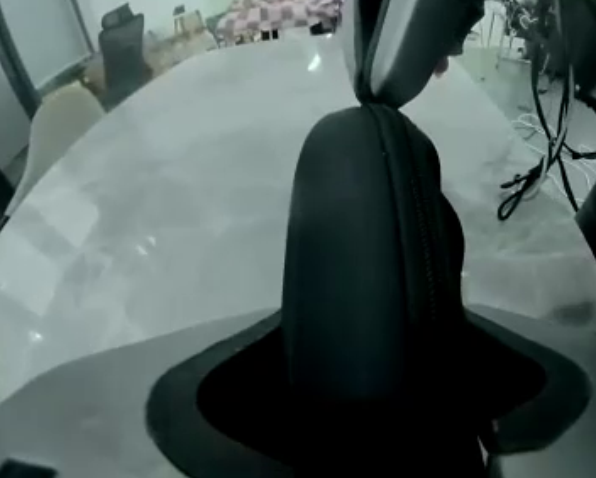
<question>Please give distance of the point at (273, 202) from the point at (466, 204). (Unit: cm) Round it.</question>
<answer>about 15 centimeters</answer>
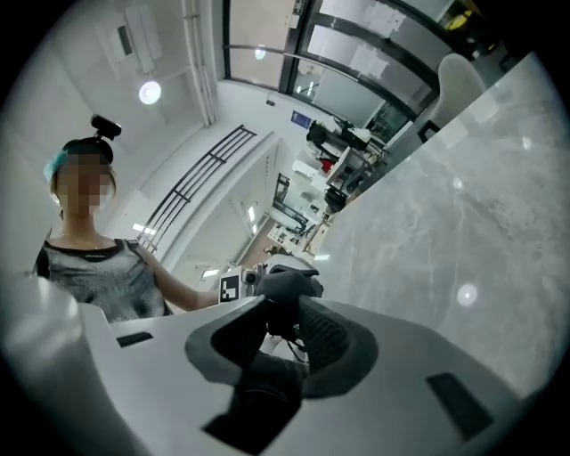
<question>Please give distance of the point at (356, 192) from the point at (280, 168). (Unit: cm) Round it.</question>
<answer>about 286 centimeters</answer>
